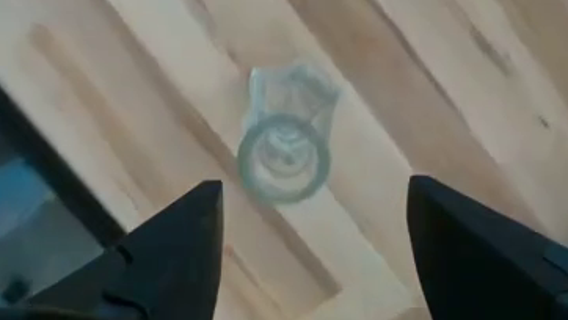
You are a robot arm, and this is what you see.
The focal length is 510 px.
Q1. Are the camera and the point at 447,242 separated by more than 6.7 centimeters?
A1. Yes

Q2. I'd like to know the distance between the point at 217,99 and the point at 113,52. [cm] Use a full sentence.
A2. The actual distance between the point at 217,99 and the point at 113,52 is close to 7 centimeters.

Q3. Can you tell how far the point at 74,132 is from the camera in cm? Tell me briefly.
A3. The depth at the point at 74,132 is 34 centimeters.

Q4. Not the pixel distance, the real one: how far is the point at 447,242 from the point at 286,66 in cm? Use a full sentence.
A4. Taking depth into account, the point at 447,242 and the point at 286,66 are 24 centimeters apart.

Q5. Would you say the point at 113,52 sits under 62 centimeters away from the camera?
A5. Yes

Q6. So how far is the point at 74,132 from the point at 535,83 in cm? Use a full sentence.
A6. Between the point at 74,132 and the point at 535,83, the distance is 30 centimeters.

Q7. What depth does the camera see the point at 535,83 at in cm? Tell me briefly.
A7. The depth at the point at 535,83 is 32 centimeters.

Q8. For this image, determine the depth of the point at 364,220. [cm] Use a full sentence.
A8. The point at 364,220 appears at a camera distance of 35 centimeters.

